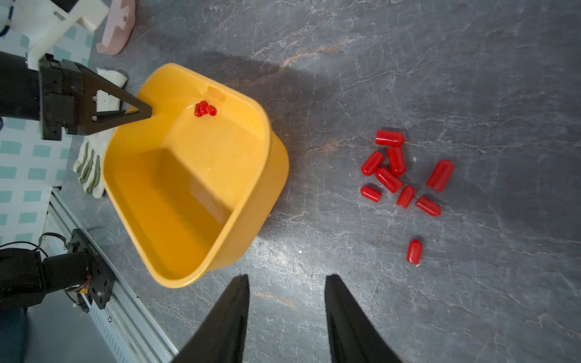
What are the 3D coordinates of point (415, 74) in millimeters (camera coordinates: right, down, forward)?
(117, -85, 184)

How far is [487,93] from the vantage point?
0.161 metres

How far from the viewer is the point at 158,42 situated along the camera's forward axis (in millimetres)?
377

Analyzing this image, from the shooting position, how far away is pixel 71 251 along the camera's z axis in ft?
1.495

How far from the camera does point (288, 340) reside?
225mm

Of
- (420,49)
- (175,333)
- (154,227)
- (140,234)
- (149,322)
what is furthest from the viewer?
(149,322)

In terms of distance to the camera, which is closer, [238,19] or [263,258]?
[263,258]

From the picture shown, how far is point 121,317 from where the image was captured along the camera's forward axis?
0.379 m

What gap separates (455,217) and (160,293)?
0.408 meters

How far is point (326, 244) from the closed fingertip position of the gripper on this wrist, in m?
0.125

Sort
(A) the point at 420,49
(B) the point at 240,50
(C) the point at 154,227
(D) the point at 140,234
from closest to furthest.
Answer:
(A) the point at 420,49
(D) the point at 140,234
(C) the point at 154,227
(B) the point at 240,50

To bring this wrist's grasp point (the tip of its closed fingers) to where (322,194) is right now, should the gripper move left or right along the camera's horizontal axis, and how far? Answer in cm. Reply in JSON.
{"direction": "right", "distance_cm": 3.8}

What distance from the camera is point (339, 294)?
0.080 metres

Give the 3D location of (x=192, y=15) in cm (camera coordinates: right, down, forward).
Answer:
(-15.4, -24.6, 33.5)

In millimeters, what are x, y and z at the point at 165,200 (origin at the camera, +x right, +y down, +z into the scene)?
(-172, 33, 291)

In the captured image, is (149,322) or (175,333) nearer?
(175,333)

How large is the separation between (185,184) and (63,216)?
1.674ft

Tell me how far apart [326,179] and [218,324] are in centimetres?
16.9

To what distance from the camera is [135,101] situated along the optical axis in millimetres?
255

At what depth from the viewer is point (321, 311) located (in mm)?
210

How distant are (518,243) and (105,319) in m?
0.623

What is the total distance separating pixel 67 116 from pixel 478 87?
377 mm

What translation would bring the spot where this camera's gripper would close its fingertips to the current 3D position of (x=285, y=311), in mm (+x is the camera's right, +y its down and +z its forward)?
(-2, 92, 134)

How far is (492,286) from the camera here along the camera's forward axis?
0.153 metres

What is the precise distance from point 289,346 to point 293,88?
27.2 cm

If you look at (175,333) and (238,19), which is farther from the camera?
(175,333)

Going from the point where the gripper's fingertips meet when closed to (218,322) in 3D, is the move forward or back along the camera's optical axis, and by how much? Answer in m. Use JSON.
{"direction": "back", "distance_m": 0.029}
